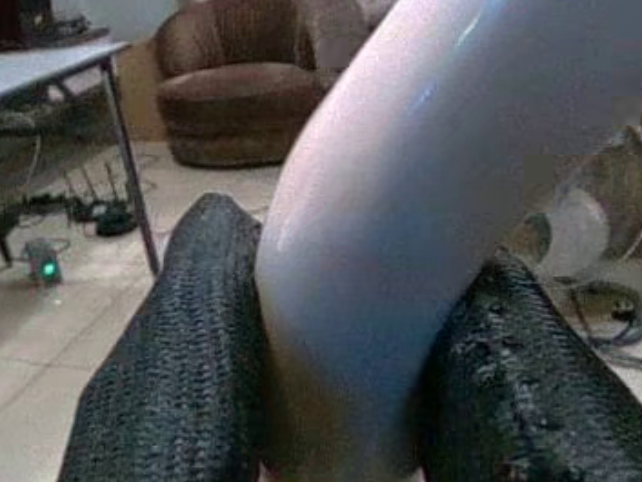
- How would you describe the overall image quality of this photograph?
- Grainy and somewhat soft
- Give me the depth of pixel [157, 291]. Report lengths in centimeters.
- That's 9.1 cm.
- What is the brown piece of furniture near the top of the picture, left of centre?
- An upholstered armchair
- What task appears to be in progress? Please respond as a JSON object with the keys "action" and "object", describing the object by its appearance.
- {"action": "gripping", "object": "glossy, pale grey, curved object"}
